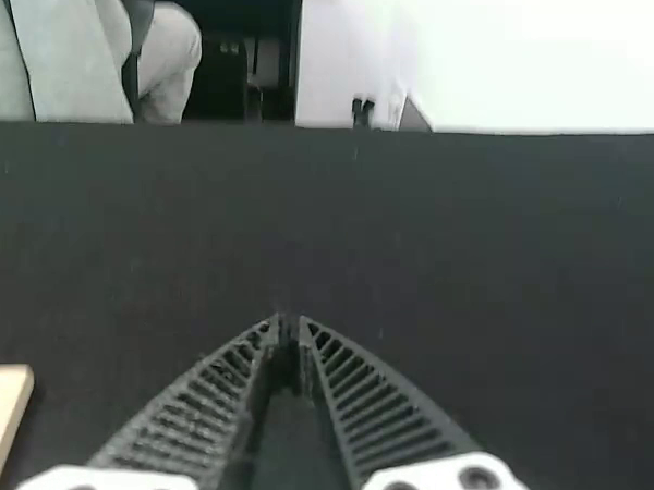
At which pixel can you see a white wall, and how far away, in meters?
(505,53), 1.027 meters

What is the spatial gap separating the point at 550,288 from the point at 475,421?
10.2 cm

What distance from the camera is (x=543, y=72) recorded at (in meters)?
0.94

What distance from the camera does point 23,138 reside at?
36.2 centimetres

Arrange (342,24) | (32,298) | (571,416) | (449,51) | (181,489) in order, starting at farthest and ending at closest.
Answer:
(342,24) → (449,51) → (32,298) → (571,416) → (181,489)

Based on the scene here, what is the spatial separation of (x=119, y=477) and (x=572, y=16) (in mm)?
1008

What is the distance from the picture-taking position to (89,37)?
1.872ft

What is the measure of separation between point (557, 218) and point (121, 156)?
0.994ft

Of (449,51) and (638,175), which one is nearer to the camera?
(638,175)

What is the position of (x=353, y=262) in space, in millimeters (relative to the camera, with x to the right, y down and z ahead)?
(16, 11, 290)

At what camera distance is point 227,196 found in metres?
0.33

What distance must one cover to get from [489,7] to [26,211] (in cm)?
102.4

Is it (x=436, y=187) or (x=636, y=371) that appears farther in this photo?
(x=436, y=187)

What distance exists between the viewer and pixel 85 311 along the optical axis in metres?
0.25

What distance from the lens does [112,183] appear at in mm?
331

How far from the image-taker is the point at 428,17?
123.6 centimetres

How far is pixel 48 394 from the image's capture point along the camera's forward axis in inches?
8.71

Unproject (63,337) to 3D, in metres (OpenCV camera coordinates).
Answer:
(-0.129, 0.045, 0.243)
